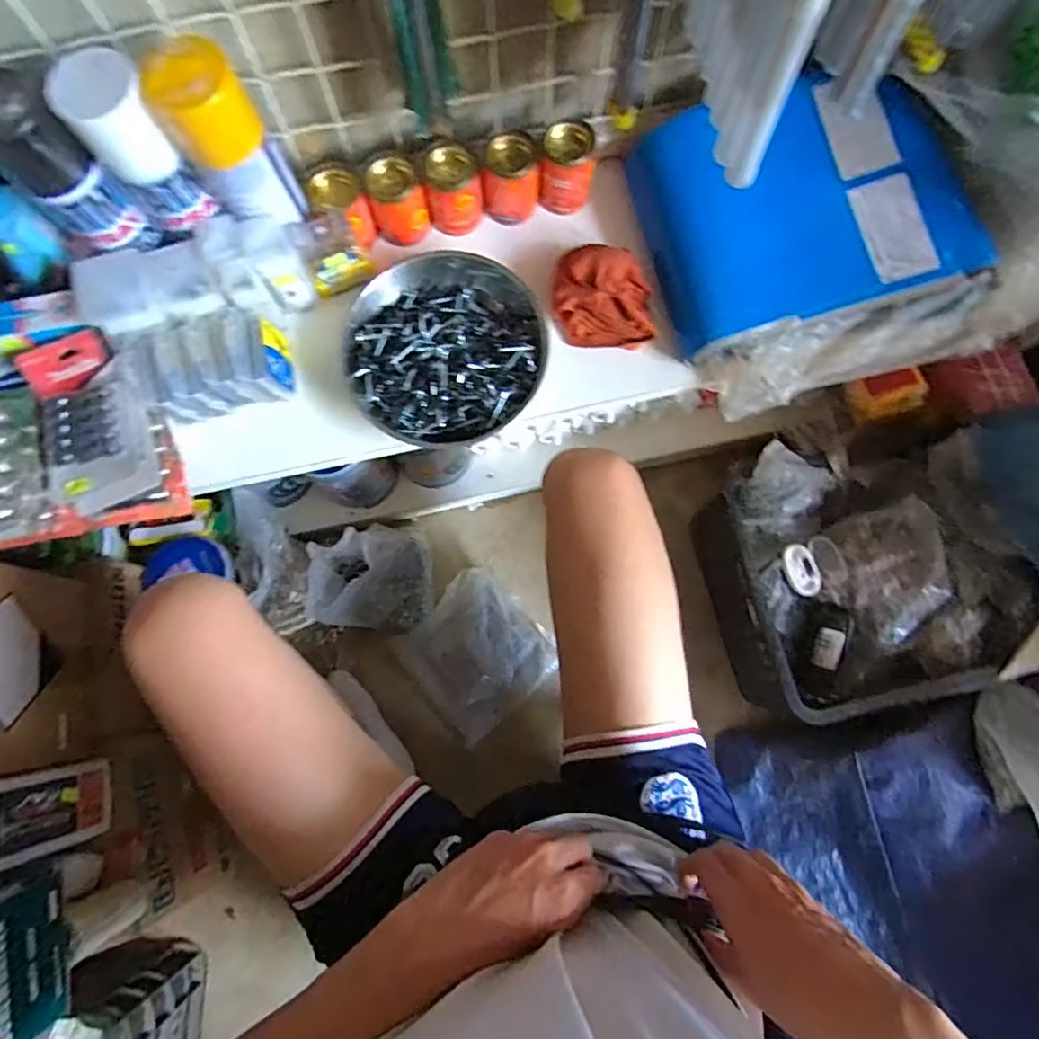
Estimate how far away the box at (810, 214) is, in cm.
53.3
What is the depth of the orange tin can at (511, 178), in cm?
57.3
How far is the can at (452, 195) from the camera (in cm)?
56.5
